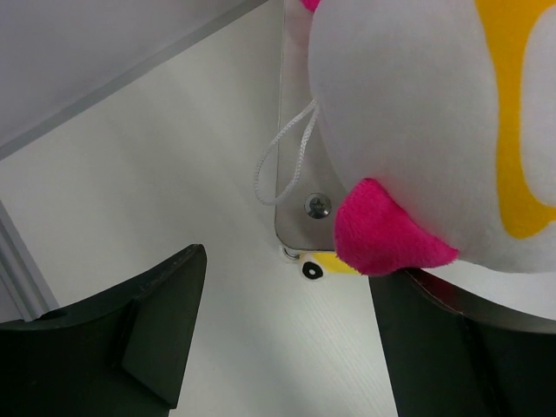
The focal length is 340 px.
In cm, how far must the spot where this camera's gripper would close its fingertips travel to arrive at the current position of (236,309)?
35.7

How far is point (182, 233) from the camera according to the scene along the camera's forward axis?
497mm

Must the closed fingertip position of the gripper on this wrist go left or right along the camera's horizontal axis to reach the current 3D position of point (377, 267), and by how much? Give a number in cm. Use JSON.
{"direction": "right", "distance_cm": 3.0}

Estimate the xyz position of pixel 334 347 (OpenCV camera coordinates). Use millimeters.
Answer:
(72, 193, 469)

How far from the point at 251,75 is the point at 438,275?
0.42m

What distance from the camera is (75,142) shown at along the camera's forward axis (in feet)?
1.71

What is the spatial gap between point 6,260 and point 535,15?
2.132 feet

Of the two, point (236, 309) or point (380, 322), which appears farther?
point (236, 309)

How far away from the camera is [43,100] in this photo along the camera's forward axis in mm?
504

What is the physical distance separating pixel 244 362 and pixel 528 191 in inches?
17.85

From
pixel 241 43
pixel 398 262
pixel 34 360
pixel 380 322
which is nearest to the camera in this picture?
pixel 34 360

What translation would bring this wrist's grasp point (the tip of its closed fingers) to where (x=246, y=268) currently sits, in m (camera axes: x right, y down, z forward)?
(-0.053, 0.066, 0.339)

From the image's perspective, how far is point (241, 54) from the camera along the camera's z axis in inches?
21.52

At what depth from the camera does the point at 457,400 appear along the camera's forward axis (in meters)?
0.07

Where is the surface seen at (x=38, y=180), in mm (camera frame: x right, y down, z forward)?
(-371, -44, 510)

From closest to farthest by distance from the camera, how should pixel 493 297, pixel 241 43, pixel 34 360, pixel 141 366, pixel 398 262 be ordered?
pixel 34 360 < pixel 141 366 < pixel 398 262 < pixel 493 297 < pixel 241 43

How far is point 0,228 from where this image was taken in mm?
512

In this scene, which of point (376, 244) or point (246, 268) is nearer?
point (376, 244)

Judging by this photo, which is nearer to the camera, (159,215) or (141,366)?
(141,366)

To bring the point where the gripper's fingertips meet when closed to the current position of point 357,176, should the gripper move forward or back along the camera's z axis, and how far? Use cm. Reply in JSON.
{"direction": "back", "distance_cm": 3.6}

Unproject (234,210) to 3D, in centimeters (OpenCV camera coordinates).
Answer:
(-7.1, 0.2, 50.3)

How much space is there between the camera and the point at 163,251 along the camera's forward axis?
49.2cm

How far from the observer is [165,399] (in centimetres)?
10.3

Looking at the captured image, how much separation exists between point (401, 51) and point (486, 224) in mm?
52

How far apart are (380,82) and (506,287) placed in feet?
1.66

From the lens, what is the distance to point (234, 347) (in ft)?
1.54

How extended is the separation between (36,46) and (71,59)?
47 mm
